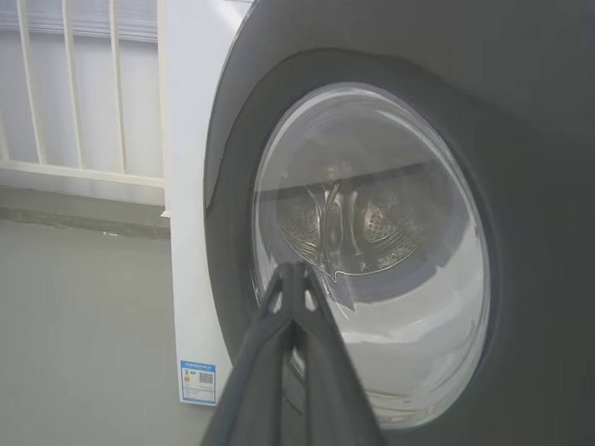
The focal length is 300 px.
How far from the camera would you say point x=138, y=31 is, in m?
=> That's 1.20 metres.
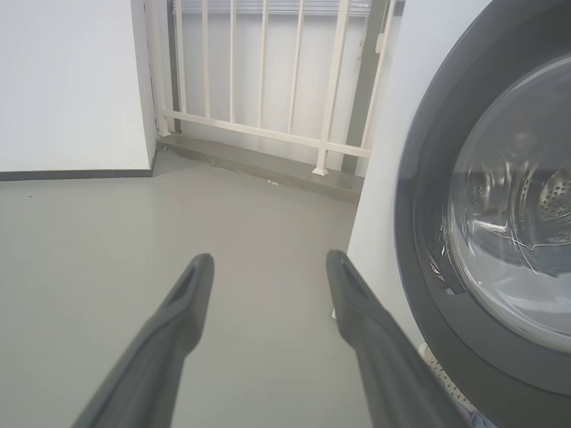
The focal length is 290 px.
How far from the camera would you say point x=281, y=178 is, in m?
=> That's 1.62 metres.
